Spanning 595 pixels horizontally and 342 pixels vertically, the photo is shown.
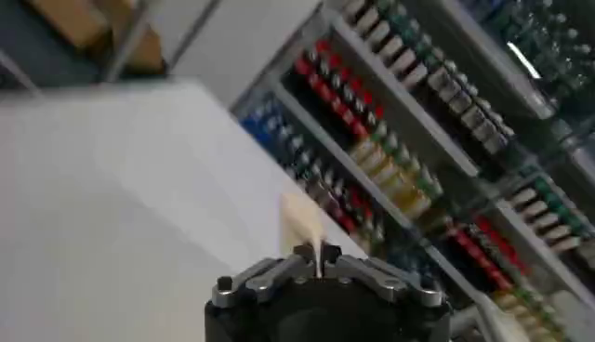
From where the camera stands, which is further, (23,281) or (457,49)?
(457,49)

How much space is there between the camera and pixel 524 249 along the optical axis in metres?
1.634

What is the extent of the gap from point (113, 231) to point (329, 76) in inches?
45.42

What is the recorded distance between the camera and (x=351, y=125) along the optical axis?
1.322m

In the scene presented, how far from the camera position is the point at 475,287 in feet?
4.671

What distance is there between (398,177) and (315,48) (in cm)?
65.4

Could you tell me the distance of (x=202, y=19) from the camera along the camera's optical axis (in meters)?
1.872

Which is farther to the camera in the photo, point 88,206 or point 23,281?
point 88,206

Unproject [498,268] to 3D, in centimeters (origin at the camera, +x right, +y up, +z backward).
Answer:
(92.3, -42.9, -140.3)

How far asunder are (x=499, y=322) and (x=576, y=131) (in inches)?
29.05

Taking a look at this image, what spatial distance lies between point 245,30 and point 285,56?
31.93 inches

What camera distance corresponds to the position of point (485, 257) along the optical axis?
4.559 feet

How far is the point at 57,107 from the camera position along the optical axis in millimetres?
307

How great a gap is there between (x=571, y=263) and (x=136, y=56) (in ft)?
8.106

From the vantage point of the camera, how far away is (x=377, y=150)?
4.391ft

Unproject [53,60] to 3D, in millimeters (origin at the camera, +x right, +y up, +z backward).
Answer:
(-1211, 564, -1503)

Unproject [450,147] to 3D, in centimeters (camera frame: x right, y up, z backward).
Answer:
(63.2, 11.6, -127.2)

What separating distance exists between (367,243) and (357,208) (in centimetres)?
18.6

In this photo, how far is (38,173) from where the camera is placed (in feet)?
0.822

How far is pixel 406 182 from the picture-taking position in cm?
135.3

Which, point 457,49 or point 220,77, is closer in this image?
point 457,49

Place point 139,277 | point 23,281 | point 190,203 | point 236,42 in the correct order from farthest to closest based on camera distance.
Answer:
1. point 236,42
2. point 190,203
3. point 139,277
4. point 23,281

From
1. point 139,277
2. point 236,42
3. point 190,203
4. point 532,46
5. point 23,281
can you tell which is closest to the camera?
point 23,281
